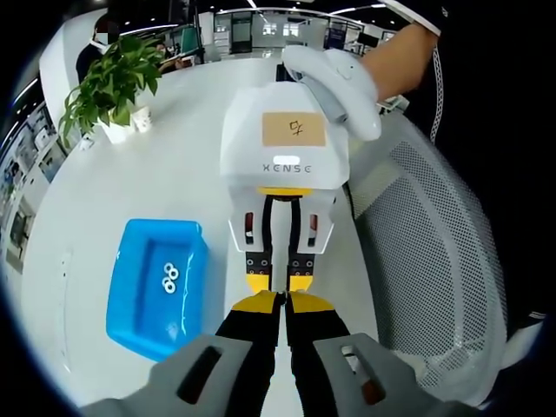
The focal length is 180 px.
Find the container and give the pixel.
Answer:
[131, 304]

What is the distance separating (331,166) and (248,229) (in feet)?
0.311

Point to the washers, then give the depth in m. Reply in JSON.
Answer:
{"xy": [169, 276], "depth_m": 0.200}

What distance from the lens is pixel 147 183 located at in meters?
0.296

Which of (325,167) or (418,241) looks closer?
(325,167)

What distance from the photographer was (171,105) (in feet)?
1.712

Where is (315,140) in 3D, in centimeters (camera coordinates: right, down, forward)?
(1.4, -2.8, 7.0)

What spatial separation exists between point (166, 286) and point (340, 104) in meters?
0.261

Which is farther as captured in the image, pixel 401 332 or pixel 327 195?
pixel 401 332

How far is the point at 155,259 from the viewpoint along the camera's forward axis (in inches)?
8.37

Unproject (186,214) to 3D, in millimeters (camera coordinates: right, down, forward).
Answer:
(-149, 7, 262)

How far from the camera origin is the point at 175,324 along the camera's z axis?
0.166m

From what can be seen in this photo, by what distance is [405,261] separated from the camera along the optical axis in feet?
0.676

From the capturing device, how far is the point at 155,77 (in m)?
0.346

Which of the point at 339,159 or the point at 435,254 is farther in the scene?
the point at 435,254

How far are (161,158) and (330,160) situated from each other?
405 mm

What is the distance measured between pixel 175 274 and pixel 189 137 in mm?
329

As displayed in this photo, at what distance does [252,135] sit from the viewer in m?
0.071

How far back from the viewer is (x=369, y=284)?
0.214 meters
